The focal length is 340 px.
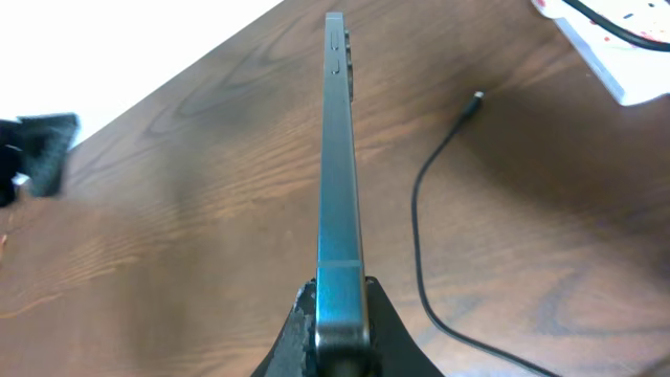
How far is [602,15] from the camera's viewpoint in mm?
303

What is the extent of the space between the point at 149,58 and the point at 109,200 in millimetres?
280

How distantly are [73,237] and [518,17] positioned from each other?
83.0 cm

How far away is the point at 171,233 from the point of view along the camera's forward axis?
53.1cm

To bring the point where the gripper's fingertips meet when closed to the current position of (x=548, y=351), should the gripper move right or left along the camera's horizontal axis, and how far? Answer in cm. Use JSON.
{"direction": "right", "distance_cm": 17.4}

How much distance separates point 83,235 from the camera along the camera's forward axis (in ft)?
2.144

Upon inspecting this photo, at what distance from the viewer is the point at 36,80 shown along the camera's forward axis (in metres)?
0.618

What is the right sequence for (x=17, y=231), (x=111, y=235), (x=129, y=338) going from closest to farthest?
(x=129, y=338) < (x=111, y=235) < (x=17, y=231)

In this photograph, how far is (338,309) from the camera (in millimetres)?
65

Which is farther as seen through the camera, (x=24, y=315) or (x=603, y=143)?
(x=24, y=315)

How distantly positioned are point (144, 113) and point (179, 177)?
8.46 inches

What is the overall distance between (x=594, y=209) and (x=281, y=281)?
0.323 metres

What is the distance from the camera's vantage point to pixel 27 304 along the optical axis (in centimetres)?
67.2

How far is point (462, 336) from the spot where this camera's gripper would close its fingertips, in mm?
257

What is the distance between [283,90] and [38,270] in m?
0.649

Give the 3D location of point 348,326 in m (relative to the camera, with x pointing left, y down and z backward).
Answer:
(-0.003, 0.026, -0.063)

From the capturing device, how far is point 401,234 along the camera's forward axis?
14.06 inches

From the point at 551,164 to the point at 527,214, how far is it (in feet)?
0.167

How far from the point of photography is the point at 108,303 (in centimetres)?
55.4

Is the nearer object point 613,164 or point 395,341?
point 395,341

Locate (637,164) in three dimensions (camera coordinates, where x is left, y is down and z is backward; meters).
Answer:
(-0.254, -0.018, -0.280)

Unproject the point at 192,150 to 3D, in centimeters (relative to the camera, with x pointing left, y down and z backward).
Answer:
(23.6, -6.2, -57.1)

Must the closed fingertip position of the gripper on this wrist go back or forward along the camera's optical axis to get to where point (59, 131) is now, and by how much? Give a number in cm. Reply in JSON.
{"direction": "forward", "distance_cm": 14.4}

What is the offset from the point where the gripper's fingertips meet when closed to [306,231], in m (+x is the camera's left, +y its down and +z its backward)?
(0.031, 0.020, -0.318)

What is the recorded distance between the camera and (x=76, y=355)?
550 mm

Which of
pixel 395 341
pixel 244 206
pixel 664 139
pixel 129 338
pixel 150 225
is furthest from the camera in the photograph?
pixel 150 225
